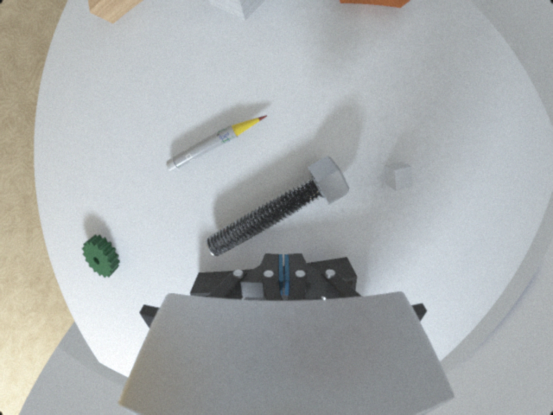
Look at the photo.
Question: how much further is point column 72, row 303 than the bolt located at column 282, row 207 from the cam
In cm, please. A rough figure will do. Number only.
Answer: 9

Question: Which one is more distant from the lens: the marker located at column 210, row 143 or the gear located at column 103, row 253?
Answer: gear

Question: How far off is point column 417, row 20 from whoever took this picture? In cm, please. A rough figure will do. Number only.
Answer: 12

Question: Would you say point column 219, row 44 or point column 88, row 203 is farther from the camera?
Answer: point column 88, row 203

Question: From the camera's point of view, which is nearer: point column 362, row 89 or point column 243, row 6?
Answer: point column 243, row 6

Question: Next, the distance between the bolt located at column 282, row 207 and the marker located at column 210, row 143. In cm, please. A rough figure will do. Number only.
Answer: 7

